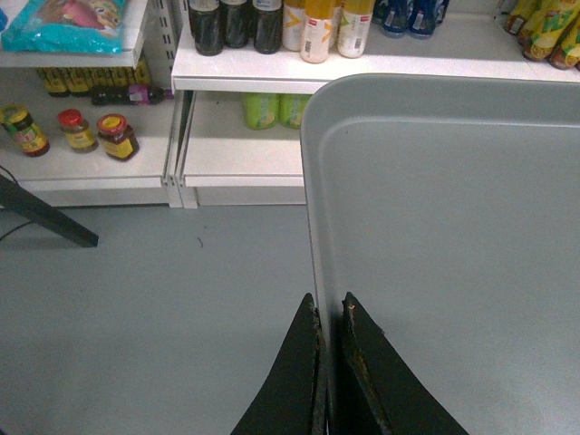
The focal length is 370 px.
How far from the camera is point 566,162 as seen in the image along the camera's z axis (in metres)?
0.149

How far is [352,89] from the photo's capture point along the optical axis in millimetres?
143

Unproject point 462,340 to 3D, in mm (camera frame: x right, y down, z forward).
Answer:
(47, 33, 103)

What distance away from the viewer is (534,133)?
157mm

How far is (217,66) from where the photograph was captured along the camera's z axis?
821mm

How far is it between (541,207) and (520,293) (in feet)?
0.133

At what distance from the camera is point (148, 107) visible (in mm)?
1108

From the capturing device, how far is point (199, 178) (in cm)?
97.5

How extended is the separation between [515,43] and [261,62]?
0.705 metres

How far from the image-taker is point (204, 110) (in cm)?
112.2

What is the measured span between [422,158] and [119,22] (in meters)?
0.852

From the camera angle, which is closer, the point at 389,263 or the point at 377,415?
the point at 377,415

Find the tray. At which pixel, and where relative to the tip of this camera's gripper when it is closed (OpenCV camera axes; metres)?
(453,236), offset (0.044, -0.019, 0.023)

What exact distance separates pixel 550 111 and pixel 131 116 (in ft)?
3.724

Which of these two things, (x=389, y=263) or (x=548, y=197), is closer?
(x=389, y=263)

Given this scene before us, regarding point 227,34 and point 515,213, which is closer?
point 515,213

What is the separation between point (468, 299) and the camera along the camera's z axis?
0.359ft

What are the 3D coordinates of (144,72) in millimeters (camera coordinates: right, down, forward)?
(-457, -459, 1090)
